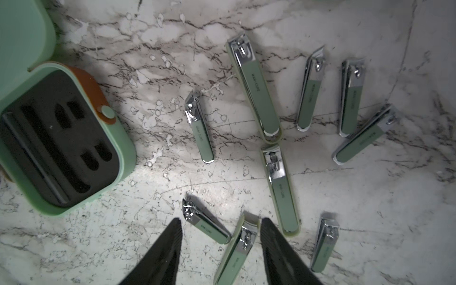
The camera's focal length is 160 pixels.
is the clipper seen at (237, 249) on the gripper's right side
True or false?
True.
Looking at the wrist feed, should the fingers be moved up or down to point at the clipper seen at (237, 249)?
Down.
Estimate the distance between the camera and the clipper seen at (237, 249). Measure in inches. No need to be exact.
~6 in.
